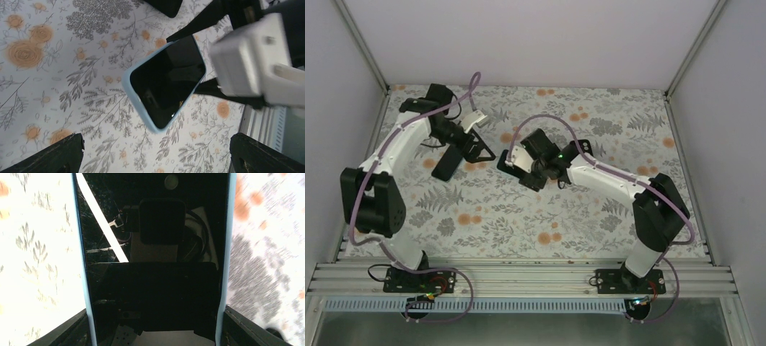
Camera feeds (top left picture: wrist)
The forward offset of the phone located at column 167, row 77 from the gripper's fingertips along the gripper's axis is 9 centimeters.
Measured against the claw, the phone located at column 167, row 77 lies right.
